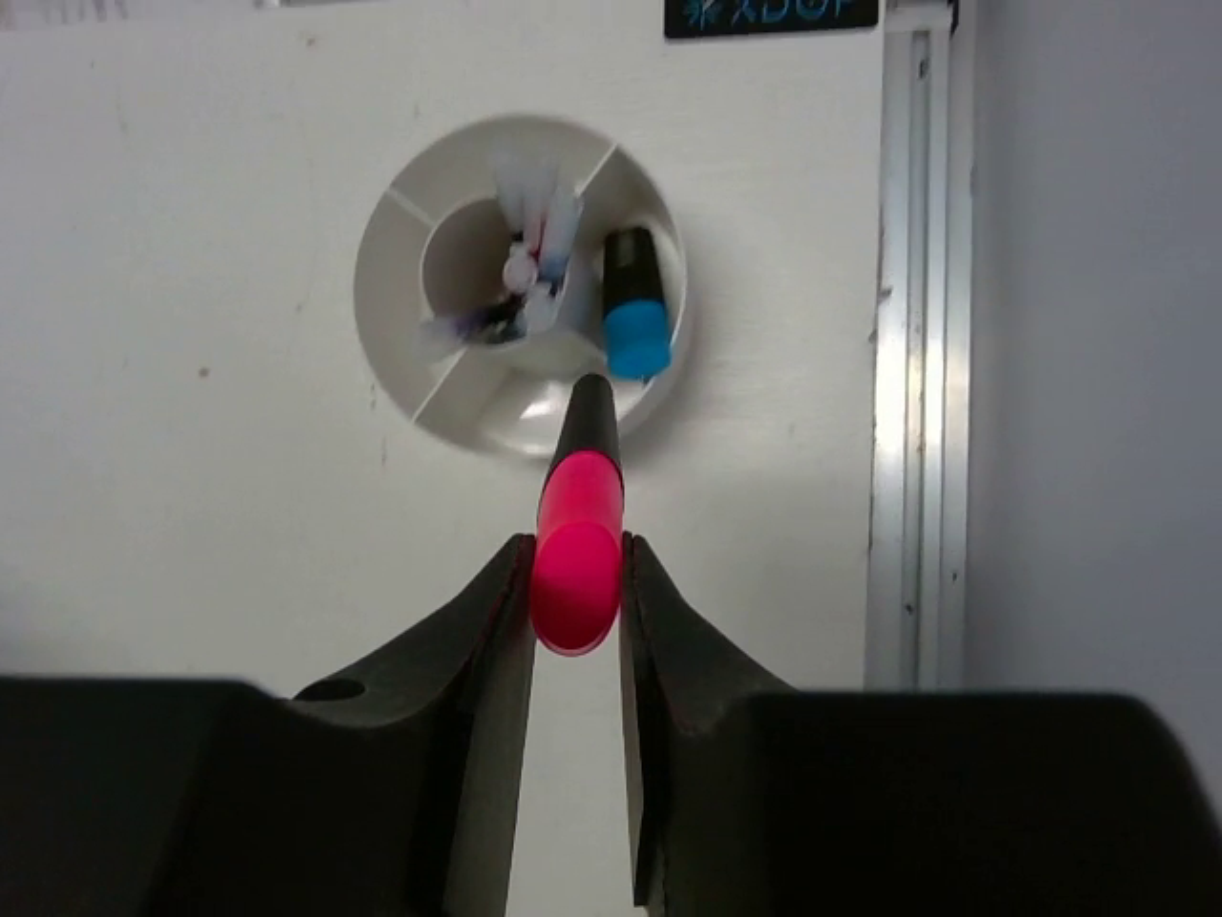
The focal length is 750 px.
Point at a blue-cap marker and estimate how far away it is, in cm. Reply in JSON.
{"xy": [634, 319], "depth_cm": 30.7}
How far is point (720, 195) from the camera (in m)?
0.396
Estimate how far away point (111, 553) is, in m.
0.464
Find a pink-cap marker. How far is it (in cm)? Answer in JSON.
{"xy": [579, 554], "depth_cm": 12.7}
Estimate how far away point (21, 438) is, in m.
0.475
